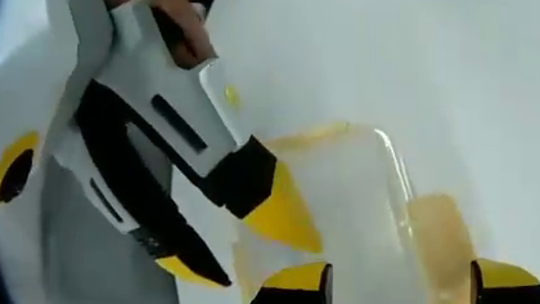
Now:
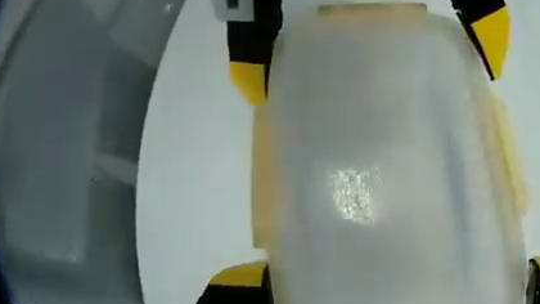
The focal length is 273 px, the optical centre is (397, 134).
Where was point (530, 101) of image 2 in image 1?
[472, 107]
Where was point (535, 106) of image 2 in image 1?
[479, 111]
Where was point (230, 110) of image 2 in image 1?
hidden
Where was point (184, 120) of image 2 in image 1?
hidden
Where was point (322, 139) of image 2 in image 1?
hidden
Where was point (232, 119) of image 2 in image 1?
hidden
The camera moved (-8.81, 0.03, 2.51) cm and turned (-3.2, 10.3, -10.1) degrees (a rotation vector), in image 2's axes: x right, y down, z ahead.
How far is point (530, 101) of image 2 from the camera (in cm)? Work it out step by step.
Match in image 1: (472, 107)
Lens distortion: too large to triangulate
Estimated depth ~ 21.9 cm
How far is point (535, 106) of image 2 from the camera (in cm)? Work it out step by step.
Match in image 1: (479, 111)
Lens distortion: too large to triangulate
Estimated depth ~ 21.8 cm
